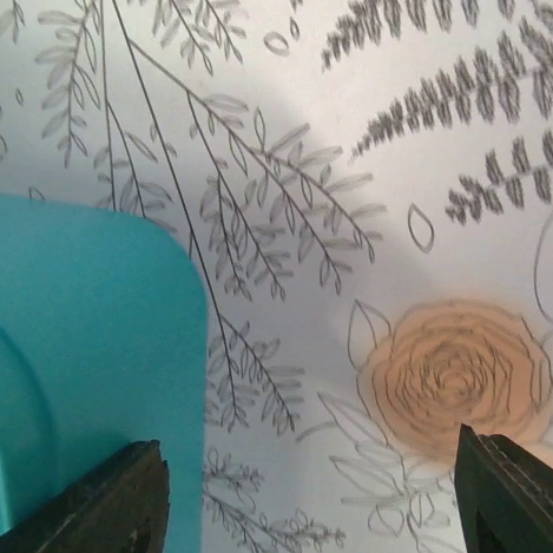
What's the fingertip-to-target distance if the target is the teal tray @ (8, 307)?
~60mm.
